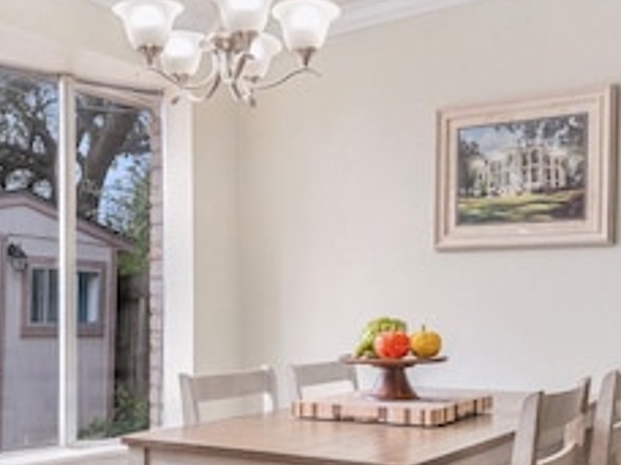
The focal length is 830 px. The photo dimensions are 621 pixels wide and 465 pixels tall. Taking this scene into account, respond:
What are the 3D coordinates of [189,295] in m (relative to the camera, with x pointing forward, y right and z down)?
(3.56, -0.53, 0.28)

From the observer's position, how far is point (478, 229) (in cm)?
321

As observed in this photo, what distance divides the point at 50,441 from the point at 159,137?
1.42m

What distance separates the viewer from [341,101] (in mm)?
3591

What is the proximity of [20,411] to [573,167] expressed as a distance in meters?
2.24

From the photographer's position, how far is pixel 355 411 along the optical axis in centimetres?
221

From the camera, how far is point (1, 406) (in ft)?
9.99

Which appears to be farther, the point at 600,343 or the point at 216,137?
the point at 216,137

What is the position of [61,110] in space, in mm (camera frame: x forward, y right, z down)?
(3400, -1033, -495)

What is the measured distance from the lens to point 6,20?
2.86 metres

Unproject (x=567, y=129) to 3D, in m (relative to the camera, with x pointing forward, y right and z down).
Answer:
(3.09, 0.88, -0.34)

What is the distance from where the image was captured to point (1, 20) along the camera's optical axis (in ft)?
9.34

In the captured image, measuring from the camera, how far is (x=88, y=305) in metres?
3.41

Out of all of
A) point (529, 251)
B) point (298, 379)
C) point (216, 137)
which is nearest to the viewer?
point (298, 379)

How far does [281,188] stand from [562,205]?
1.20 m

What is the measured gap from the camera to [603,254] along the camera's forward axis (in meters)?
3.00

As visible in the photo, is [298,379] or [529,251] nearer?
[298,379]

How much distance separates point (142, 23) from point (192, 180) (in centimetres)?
156

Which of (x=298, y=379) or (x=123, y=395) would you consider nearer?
(x=298, y=379)

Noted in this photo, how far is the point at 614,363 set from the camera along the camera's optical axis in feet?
9.69

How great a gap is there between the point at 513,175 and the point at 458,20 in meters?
0.64

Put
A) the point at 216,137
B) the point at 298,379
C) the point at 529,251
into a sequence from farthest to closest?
the point at 216,137 → the point at 529,251 → the point at 298,379

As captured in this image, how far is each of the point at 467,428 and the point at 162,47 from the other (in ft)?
4.01
